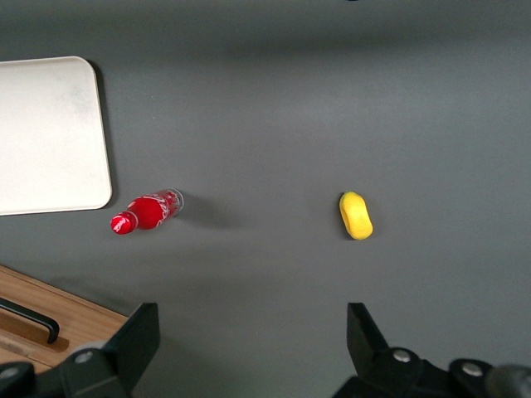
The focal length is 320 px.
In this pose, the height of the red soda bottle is 18 cm.
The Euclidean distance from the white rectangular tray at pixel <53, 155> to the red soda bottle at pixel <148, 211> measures 27 cm.
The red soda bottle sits 44 cm from the camera.
